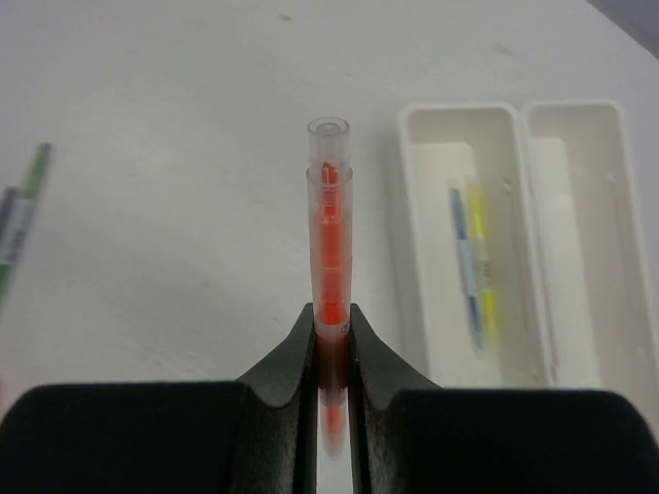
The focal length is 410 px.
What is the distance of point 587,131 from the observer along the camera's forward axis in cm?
34.5

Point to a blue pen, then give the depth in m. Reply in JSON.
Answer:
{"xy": [462, 248], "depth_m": 0.350}

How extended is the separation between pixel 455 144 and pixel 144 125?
257 millimetres

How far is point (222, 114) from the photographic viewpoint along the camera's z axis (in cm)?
32.5

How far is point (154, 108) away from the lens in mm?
315

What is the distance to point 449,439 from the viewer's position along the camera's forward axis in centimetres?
3.1

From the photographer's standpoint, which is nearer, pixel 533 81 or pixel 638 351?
pixel 638 351

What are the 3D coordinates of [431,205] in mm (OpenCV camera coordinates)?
(81, -42, 350)

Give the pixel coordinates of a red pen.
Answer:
(330, 232)

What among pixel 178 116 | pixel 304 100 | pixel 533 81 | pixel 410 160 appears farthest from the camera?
pixel 533 81

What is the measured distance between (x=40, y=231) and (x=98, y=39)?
154 mm

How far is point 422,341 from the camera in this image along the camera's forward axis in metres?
0.290

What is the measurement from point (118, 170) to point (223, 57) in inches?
4.87

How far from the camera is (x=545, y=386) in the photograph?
301 millimetres

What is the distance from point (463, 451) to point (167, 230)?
31.5 cm

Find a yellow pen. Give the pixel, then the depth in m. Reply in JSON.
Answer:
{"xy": [483, 270], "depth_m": 0.349}

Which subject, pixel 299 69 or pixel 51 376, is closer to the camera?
pixel 51 376

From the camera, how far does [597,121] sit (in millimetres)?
334

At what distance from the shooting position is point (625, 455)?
0.030 m

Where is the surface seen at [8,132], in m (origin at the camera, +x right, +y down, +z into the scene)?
(-0.242, -0.089, 0.294)

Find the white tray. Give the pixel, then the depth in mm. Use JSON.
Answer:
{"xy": [458, 110], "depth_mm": 301}
